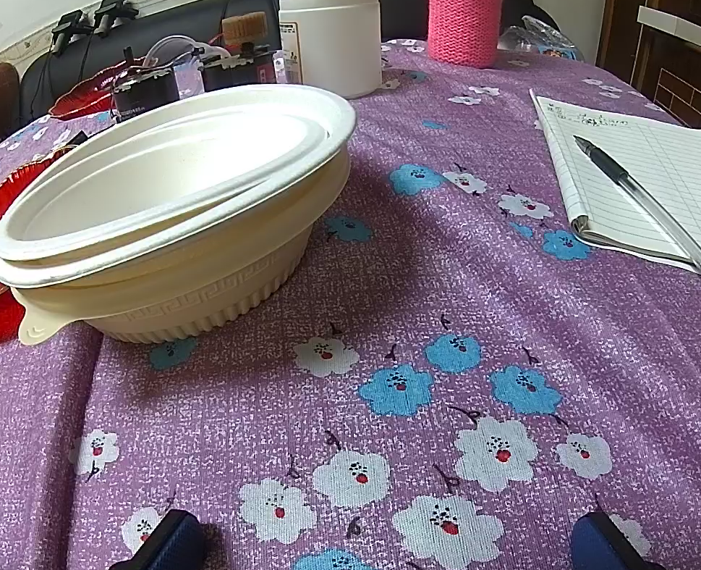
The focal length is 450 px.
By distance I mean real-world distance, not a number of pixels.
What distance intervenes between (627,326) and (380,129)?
0.207 metres

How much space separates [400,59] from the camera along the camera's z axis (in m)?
0.466

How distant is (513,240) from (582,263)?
0.040 m

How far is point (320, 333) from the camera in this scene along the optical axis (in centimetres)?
15.6

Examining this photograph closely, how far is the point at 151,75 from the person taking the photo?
32.8cm

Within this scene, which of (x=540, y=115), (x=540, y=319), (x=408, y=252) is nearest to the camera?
(x=540, y=319)

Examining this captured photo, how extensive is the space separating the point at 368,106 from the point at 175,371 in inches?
10.50

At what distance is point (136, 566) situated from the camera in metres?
0.071

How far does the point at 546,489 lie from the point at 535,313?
68 millimetres

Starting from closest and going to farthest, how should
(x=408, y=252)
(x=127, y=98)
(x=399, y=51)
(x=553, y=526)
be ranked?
(x=553, y=526) < (x=408, y=252) < (x=127, y=98) < (x=399, y=51)

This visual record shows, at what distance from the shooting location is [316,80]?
347 mm

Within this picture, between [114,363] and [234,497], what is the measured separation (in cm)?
7.9

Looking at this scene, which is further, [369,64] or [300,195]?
[369,64]

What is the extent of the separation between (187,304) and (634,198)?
23.2 centimetres

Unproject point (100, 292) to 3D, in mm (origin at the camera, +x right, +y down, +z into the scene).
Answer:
(-69, -1, 109)

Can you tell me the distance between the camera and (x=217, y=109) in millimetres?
208

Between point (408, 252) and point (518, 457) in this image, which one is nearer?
point (518, 457)

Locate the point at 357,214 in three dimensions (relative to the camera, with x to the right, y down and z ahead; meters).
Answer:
(0.003, -0.033, 0.209)

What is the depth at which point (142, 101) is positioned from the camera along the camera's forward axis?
1.077ft

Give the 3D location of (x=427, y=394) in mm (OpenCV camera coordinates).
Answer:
(24, 34, 133)

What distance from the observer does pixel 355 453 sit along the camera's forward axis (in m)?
0.120

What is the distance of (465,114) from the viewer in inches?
12.58
